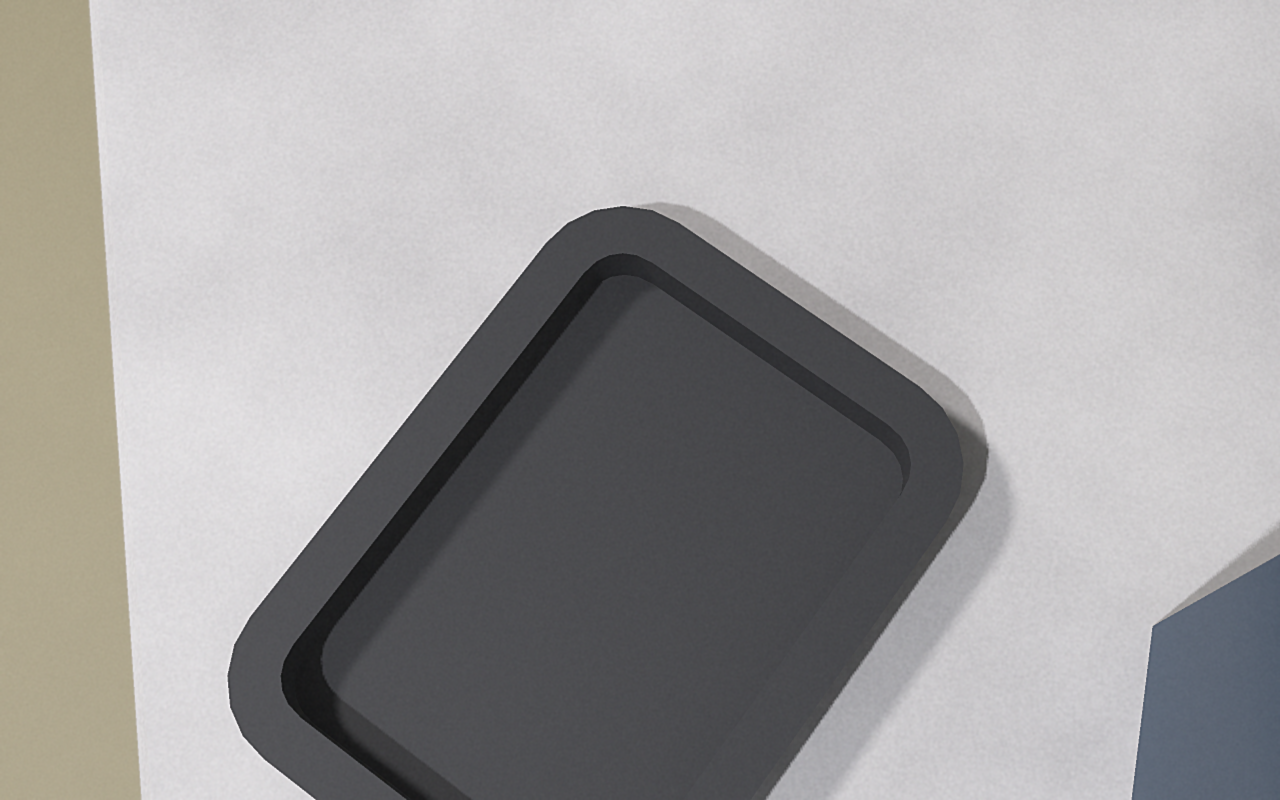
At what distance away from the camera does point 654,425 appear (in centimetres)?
27.1

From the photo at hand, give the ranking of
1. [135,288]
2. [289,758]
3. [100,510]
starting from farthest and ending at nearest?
[100,510] > [135,288] > [289,758]

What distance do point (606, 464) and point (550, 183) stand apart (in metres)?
0.05

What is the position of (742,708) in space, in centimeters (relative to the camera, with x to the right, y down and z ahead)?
(1.5, 4.4, 25.9)

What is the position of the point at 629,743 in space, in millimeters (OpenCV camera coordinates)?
(-2, 49, 258)

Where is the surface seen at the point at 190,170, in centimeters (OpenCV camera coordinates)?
(-7.2, -3.7, 28.7)

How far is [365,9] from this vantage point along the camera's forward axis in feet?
0.96

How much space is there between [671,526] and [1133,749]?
74 mm

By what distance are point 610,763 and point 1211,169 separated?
0.432ft

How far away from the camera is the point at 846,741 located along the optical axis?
261 millimetres

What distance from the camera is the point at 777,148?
28.6cm

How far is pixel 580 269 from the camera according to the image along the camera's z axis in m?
0.27

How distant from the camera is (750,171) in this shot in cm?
28.5

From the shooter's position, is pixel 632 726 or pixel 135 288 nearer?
pixel 632 726

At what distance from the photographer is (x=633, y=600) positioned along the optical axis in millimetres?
264

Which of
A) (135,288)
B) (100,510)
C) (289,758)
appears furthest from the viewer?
(100,510)

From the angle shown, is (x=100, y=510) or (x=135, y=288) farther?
(x=100, y=510)

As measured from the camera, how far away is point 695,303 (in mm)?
271

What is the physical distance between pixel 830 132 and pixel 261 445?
10.2 centimetres

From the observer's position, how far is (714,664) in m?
0.26

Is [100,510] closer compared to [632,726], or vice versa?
[632,726]

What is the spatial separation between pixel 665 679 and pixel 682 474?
0.100 feet
